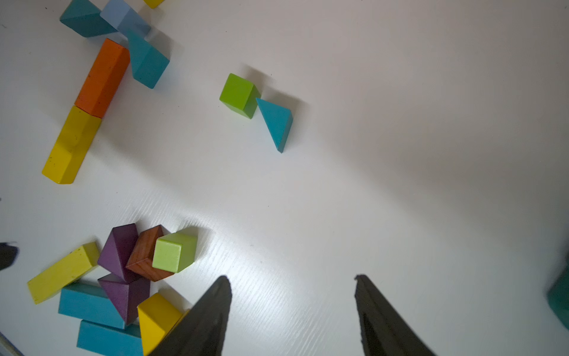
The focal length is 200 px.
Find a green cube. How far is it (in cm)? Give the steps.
Location: (240, 94)
Opposite edges: (234, 110), (248, 80)
Span in the image = sqrt((248 - 234)**2 + (110 - 80)**2) = 33 px
True span ~ 3.4 cm
Depth = focal length * true span / span in the image = 200 * 3.4 / 33 = 20.6 cm
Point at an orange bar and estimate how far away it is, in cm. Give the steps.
Location: (97, 92)
Opposite edges: (87, 112), (120, 45)
Span in the image = sqrt((120 - 87)**2 + (112 - 45)**2) = 75 px
True span ~ 8.8 cm
Depth = focal length * true span / span in the image = 200 * 8.8 / 75 = 23.5 cm
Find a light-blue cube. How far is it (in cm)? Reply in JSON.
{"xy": [117, 12], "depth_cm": 23.2}
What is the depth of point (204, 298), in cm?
7.9
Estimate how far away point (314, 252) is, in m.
0.227
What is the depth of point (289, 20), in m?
0.241
